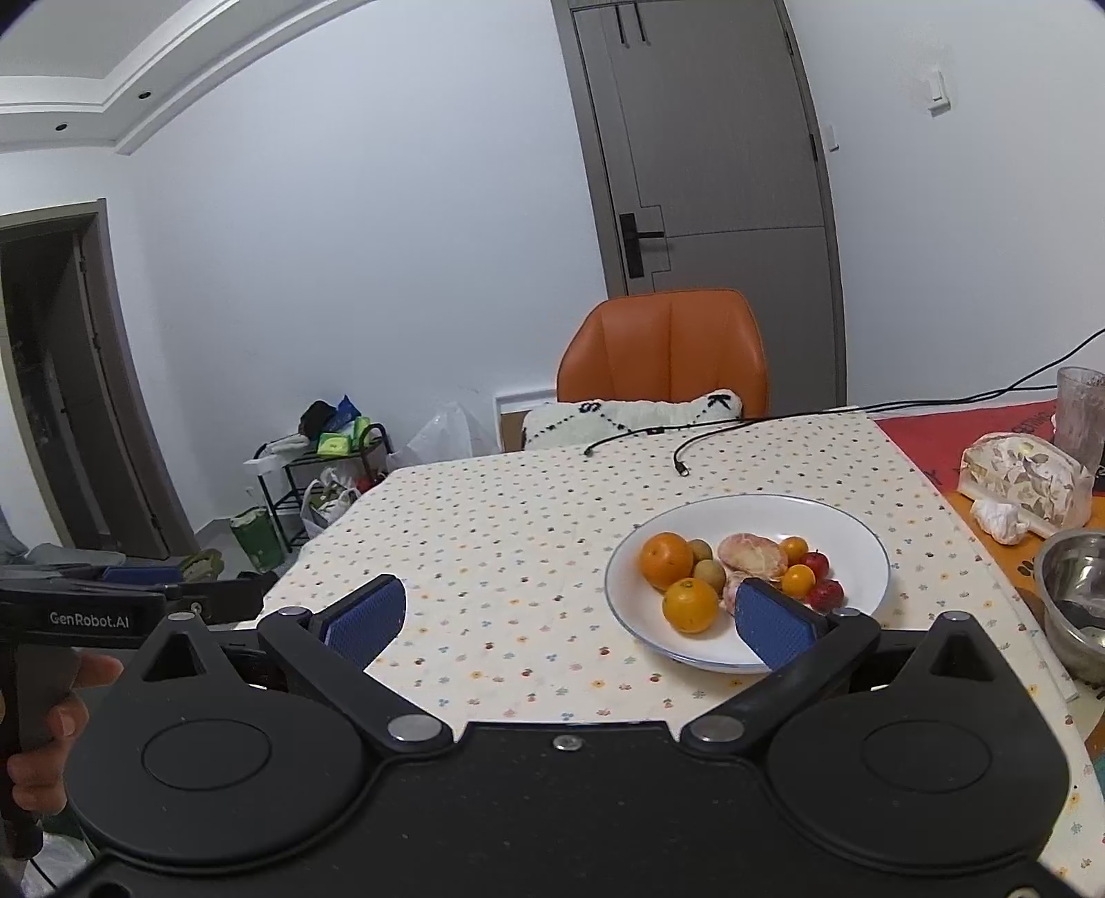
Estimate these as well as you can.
> Someone directly in front of the camera, looking back at it, wants to face the white plate at (857, 556). Should they turn right or left?
left
> To get rid of the part of the white plate at (857, 556) with a single half-width crop, which side should I cut away, right or left?
right
